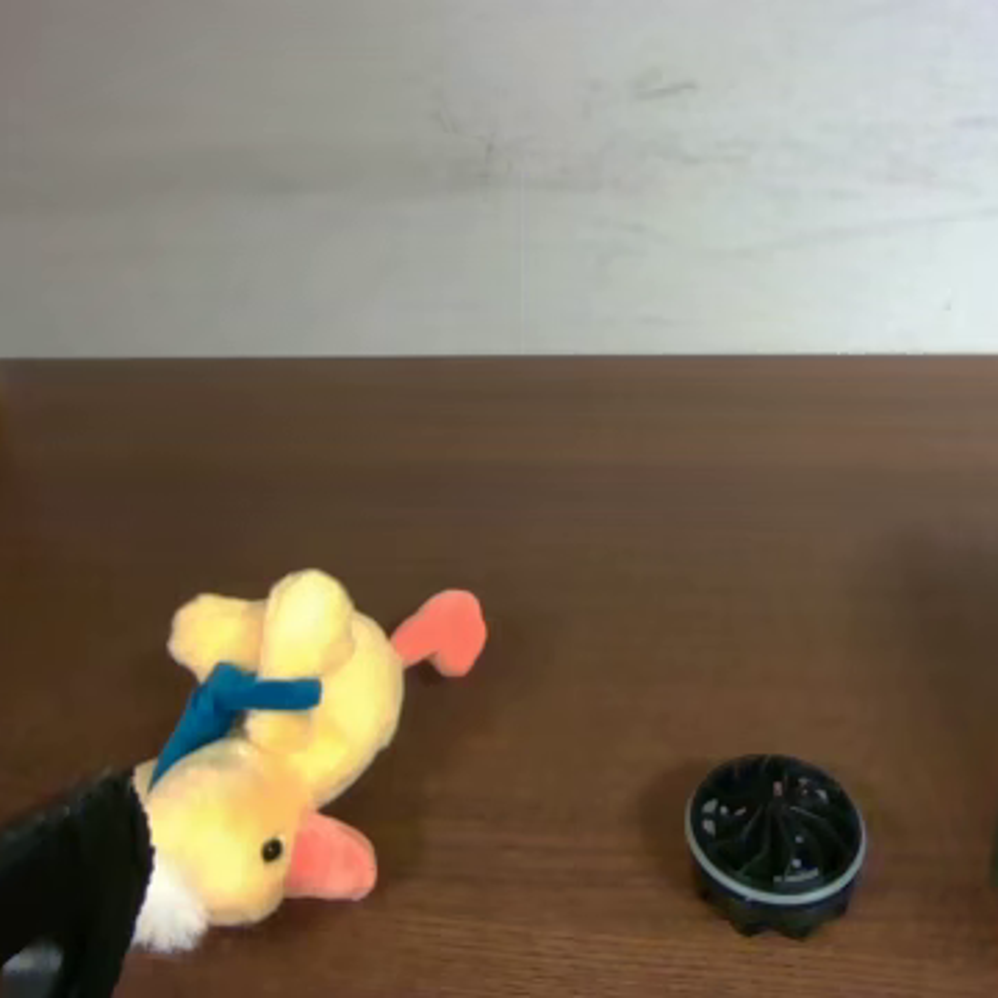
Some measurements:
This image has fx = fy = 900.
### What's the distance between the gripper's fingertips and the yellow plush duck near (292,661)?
It's 20.2 cm.

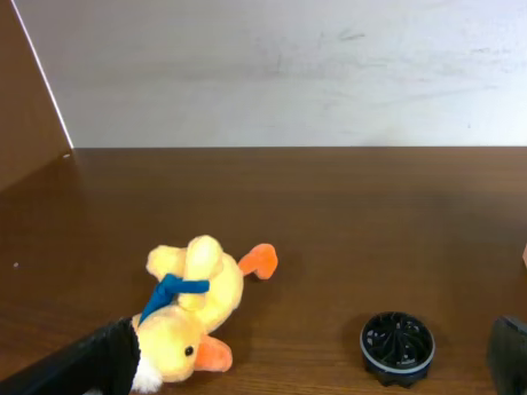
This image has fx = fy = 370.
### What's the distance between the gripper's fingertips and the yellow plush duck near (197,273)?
It's 20.1 cm.

